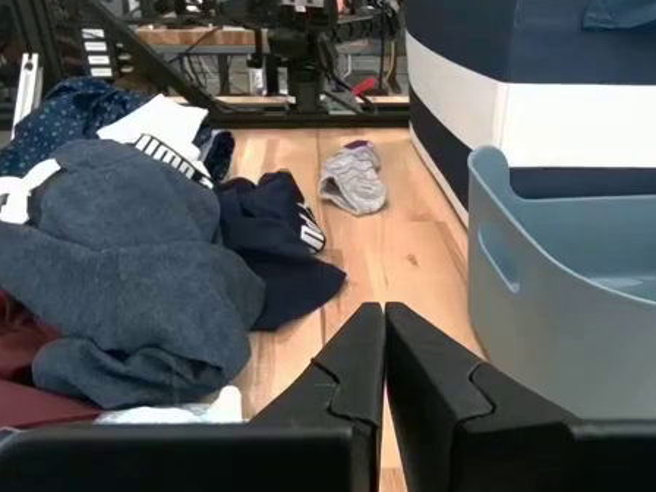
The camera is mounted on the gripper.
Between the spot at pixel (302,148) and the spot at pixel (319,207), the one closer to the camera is the spot at pixel (319,207).
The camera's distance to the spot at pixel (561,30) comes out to 30.3 centimetres.
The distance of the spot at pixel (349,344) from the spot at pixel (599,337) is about 16.2 centimetres.
